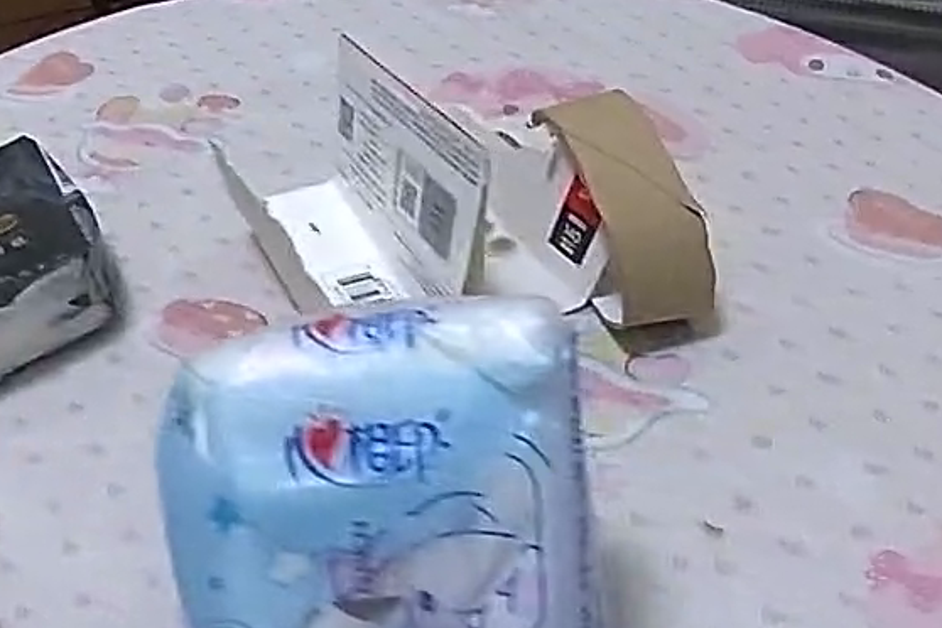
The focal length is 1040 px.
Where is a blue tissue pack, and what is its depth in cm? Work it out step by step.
Position in the image: (394, 581)
Opposite edges: (179, 601), (595, 556)
Span in pixels = √((595 - 179)² + (601 - 556)²) = 418 px
Physical span ≈ 5.7 cm
Depth = focal length · physical span / span in pixels = 1040 · 5.7 / 418 = 14.2 cm
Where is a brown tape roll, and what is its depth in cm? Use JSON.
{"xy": [638, 232], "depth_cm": 21.6}
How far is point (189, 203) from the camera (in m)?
0.267
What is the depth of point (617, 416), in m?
0.211
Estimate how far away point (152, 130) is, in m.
0.296
